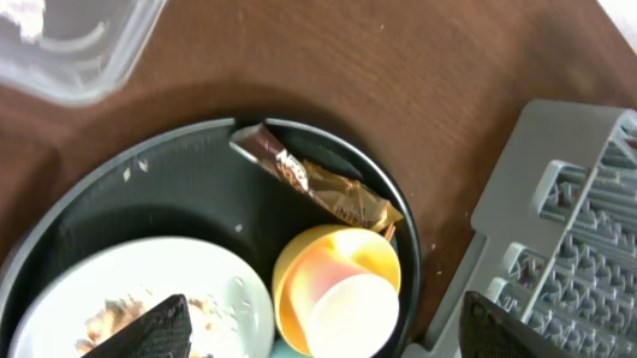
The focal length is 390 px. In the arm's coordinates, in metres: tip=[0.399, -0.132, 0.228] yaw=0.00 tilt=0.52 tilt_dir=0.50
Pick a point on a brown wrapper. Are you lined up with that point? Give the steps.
Brown wrapper: pixel (335, 192)
Spot straight below the gripper: (190, 159)
Gap right in the image ~ 0.115 m
Gap up in the image ~ -0.033 m
Image right, in the arm's axes = (cos(yaw), sin(yaw)) = (cos(0.00), sin(0.00)) = (1.000, 0.000)
Image up, in the arm's axes = (-sin(yaw), cos(yaw)) = (0.000, 1.000)
Move = gap right * image right + gap up * image up = 0.115 * (1.000, 0.000) + (-0.033) * (0.000, 1.000) = (0.115, -0.033) m
Goal = tip + move = (0.399, -0.132) + (0.115, -0.033) = (0.514, -0.165) m
Distance to move = sqrt(0.115**2 + (-0.033)**2) = 0.120 m
Lined up (within 0.02 m)? 0.120 >= 0.02, so no
